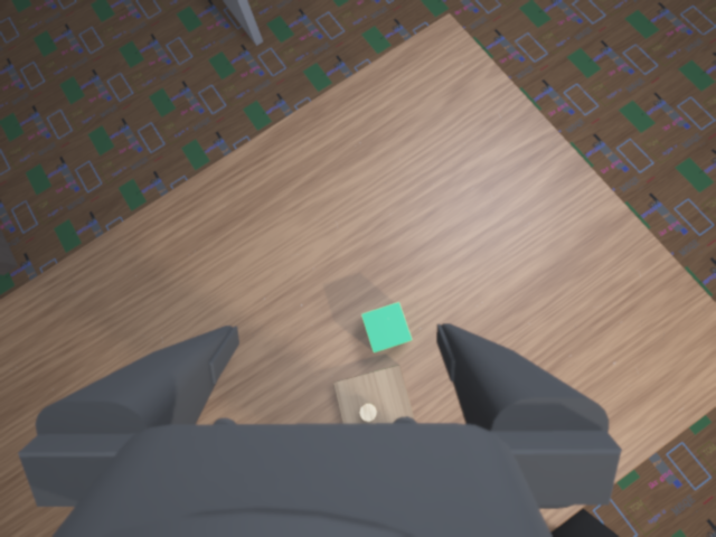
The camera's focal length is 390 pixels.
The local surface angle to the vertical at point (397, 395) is 90°.
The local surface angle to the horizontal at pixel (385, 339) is 0°.
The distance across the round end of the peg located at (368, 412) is 17 mm.
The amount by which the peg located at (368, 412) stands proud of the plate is 9 mm.
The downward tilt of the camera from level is 77°.
